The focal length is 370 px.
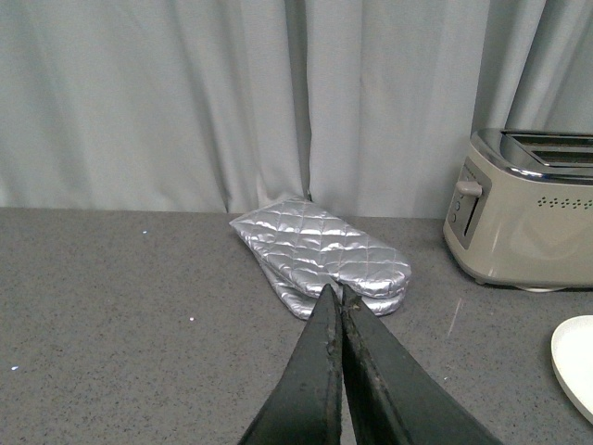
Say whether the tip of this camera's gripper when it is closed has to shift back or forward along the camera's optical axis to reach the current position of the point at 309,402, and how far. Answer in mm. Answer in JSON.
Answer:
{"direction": "back", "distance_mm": 41}

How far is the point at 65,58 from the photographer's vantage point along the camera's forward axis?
0.55 metres

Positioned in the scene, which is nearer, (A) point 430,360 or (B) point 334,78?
(A) point 430,360

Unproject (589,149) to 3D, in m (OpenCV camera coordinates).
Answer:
(0.391, -0.104, 0.487)

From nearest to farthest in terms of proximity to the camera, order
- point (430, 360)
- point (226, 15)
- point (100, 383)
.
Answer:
point (100, 383)
point (430, 360)
point (226, 15)

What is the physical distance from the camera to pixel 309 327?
0.08 m

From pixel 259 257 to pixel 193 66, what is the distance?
30.5 centimetres

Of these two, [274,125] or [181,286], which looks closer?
[181,286]

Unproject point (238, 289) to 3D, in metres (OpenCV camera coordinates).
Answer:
(-0.081, 0.086, 0.519)

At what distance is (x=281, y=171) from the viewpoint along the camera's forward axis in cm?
63.6

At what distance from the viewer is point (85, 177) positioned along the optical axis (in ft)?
2.16

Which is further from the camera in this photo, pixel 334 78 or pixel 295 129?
pixel 295 129

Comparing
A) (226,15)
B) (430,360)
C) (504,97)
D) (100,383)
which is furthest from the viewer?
(504,97)

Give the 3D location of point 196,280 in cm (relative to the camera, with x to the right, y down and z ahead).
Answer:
(-14.2, 7.5, 53.1)

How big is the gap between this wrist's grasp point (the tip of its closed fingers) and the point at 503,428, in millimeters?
366

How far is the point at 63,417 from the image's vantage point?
0.36m

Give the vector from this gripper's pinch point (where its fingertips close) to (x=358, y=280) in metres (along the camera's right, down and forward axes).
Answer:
(0.070, 0.049, 0.375)

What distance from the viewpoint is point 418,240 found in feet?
2.07

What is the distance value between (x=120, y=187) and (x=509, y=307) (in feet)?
2.15

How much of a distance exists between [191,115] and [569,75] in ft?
1.97

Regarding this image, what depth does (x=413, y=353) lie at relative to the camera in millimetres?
434

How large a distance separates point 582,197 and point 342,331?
47.2 centimetres

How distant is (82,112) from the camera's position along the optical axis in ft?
1.94

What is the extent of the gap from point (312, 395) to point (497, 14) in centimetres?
62.2

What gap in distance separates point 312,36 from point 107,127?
36.0 cm

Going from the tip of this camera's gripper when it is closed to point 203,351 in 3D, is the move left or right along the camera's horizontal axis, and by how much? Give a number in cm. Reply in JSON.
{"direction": "left", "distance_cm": 11.7}

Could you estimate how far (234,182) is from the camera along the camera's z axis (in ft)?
2.18
